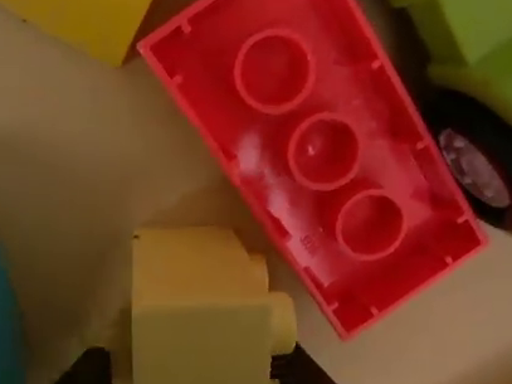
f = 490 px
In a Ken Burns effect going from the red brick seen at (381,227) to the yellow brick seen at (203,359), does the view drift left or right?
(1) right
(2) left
2
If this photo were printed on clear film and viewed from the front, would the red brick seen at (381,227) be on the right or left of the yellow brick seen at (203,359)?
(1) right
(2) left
1
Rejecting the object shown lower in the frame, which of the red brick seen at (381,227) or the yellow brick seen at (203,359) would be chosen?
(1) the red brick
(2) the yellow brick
1
